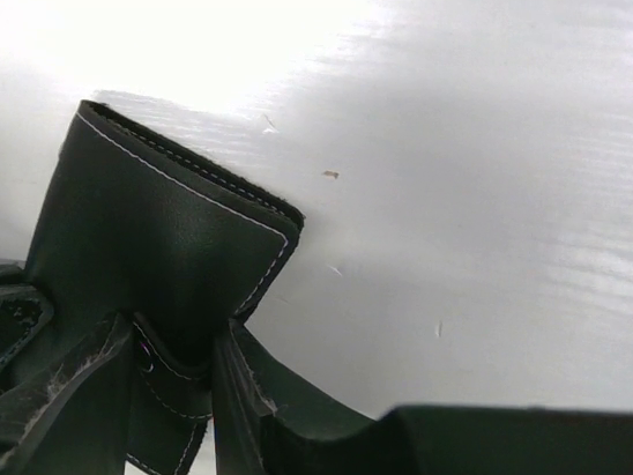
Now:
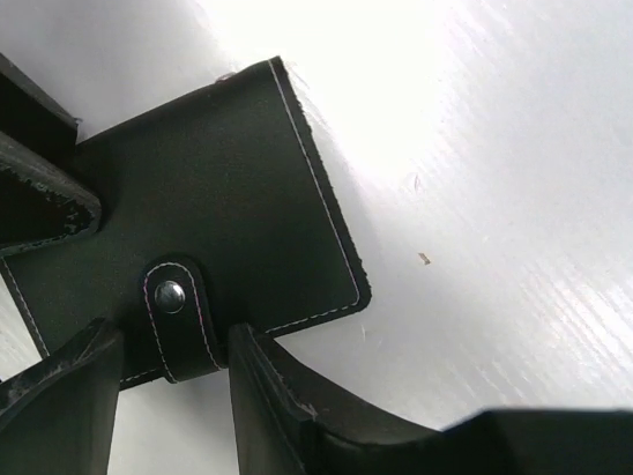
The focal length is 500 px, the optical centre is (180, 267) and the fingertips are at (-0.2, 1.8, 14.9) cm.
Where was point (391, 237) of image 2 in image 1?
[288, 174]
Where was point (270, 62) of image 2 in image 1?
[79, 113]
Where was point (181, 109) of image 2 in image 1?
[54, 200]
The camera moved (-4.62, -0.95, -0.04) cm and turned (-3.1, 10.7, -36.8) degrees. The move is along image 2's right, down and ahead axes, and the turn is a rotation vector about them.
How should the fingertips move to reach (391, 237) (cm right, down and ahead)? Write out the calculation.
Match in image 1: (288, 174)
Lens distortion: small
Without the rotation = (288, 174) rotated by (3.1, -10.7, 36.8) degrees = (241, 204)
Disparity in x = 241 - 391 = -150 px
Pixels from centre = 241 - 180 = 61 px
Depth = (focal length × move right - pixels from centre × move ahead) / disparity = (500 × (-4.62) - 61 × (-0.04)) / (-150) = (-2310 - (-2.44)) / (-150) = -2307.56 / (-150) = 15.4 cm
Right of the camera = (x - centre x) × depth / focal length = (391 - 180) × 15.4 / 500 = 6.5 cm
Down from the camera = (y - centre y) × depth / focal length = (237 - 267) × 15.4 / 500 = -0.9 cm
Offset = (right, down, depth) - fingertips = (6.5, -0.9, 15.4) - (-0.2, 1.8, 14.9) = (6.7, -2.7, 0.5) cm
Is that point where the fingertips would close? no
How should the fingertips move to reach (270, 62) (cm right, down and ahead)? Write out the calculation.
Match in image 1: (79, 113)
Lens distortion: small
Without the rotation = (79, 113) rotated by (3.1, -10.7, 36.8) degrees = (111, 17)
Disparity in x = 111 - 270 = -159 px
Pixels from centre = 111 - 180 = -69 px
Depth = (focal length × move right - pixels from centre × move ahead) / disparity = (500 × (-4.62) - (-69) × (-0.04)) / (-159) = (-2310 - 2.76) / (-159) = -2312.76 / (-159) = 14.5 cm
Right of the camera = (x - centre x) × depth / focal length = (270 - 180) × 14.5 / 500 = 2.6 cm
Down from the camera = (y - centre y) × depth / focal length = (62 - 267) × 14.5 / 500 = -5.9 cm
Offset = (right, down, depth) - fingertips = (2.6, -5.9, 14.5) - (-0.2, 1.8, 14.9) = (2.8, -7.7, -0.4) cm
Is that point where the fingertips would close? no
